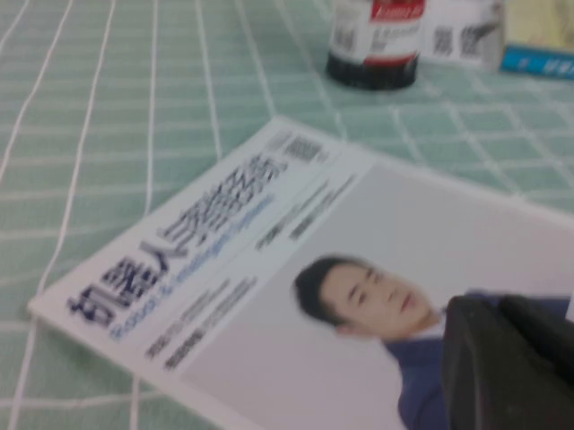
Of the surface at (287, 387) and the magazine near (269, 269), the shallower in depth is the surface at (287, 387).
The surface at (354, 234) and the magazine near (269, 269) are 5.6 centimeters apart.
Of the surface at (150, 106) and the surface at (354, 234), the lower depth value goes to the surface at (354, 234).
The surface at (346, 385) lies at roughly 23.2 centimeters from the camera.
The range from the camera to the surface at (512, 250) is 29.9 centimeters.
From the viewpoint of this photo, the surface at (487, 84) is 49.9 centimeters away.
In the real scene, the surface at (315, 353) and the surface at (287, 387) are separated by 2.1 centimeters, point to point.
